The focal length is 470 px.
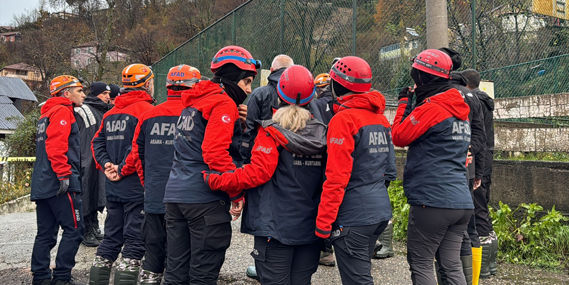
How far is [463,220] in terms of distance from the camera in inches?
142

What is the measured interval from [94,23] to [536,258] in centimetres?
2780

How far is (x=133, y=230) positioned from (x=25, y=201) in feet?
28.5

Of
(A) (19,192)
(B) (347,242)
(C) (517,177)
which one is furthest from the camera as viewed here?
(A) (19,192)

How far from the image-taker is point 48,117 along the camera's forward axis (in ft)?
16.0

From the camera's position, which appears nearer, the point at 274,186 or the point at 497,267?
the point at 274,186

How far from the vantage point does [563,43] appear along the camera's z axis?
278 inches

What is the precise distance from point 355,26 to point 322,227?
15.4 ft

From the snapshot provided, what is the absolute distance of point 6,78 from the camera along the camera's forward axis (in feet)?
99.9

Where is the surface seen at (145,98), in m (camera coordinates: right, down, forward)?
(-1.39, -0.44, 4.68)

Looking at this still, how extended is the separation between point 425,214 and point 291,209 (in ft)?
3.50

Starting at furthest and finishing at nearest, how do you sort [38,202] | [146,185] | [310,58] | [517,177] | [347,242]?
[310,58], [517,177], [38,202], [146,185], [347,242]

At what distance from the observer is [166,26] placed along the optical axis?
4116 centimetres

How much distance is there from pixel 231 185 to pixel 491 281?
3.32 m

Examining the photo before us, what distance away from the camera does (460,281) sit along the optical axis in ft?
11.9

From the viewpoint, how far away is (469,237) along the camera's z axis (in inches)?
172

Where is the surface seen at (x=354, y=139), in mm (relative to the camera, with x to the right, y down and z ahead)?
(485, -20, 3264)

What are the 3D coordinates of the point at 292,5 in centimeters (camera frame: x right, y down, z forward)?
(14, -249, 854)

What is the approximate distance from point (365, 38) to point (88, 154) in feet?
13.9

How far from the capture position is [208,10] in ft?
122

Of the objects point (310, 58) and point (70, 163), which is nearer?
point (70, 163)

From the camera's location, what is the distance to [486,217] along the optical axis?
5090mm

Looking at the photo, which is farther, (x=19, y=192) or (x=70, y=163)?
(x=19, y=192)
